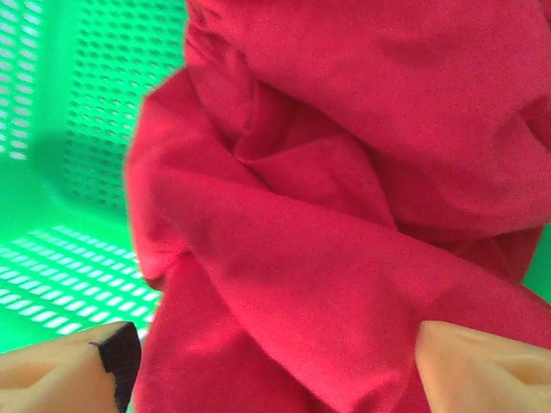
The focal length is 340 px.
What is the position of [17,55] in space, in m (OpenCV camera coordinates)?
(-0.172, -0.103, 0.223)

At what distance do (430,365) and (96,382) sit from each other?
8.0cm

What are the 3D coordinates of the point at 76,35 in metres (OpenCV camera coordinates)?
(-0.134, -0.117, 0.225)

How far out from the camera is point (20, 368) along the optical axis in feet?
0.231

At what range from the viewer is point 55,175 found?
24.2cm

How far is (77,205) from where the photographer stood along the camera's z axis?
238 mm

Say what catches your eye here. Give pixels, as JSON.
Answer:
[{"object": "red t-shirt", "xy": [344, 172]}]

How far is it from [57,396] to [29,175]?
0.768ft

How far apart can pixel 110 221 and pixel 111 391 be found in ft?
0.557

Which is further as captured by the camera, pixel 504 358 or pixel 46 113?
pixel 46 113

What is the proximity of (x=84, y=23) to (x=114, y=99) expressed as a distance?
0.056 m

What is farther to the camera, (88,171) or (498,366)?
(88,171)

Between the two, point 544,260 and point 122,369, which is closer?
point 122,369

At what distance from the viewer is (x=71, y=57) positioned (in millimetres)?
228

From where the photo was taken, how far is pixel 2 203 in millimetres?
230

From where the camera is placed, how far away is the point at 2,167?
0.231 metres

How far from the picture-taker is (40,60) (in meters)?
0.229

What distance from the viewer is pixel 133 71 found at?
0.705ft
